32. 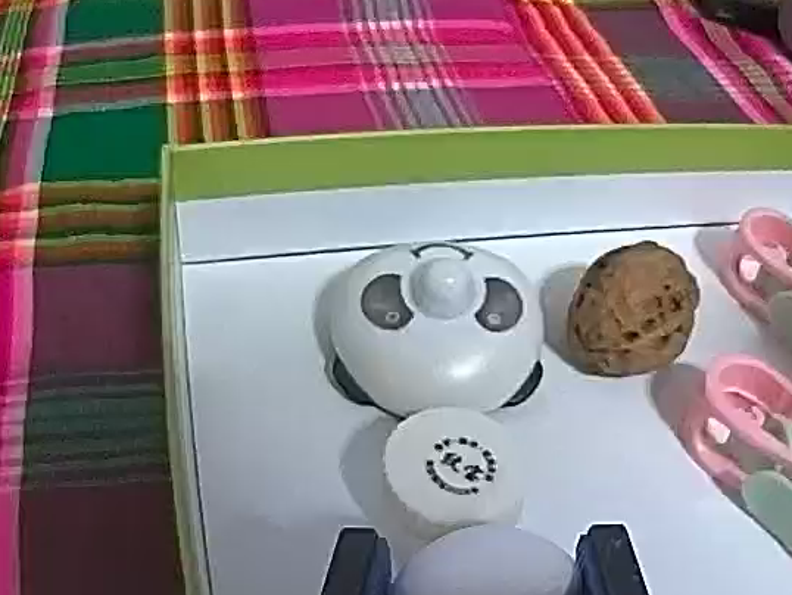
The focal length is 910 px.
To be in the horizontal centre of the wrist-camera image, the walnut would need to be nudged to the left.
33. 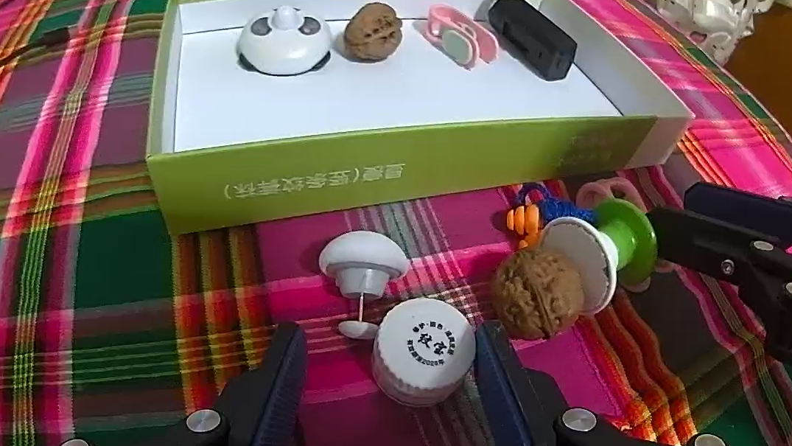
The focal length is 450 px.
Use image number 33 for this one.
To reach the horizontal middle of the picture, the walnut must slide left.
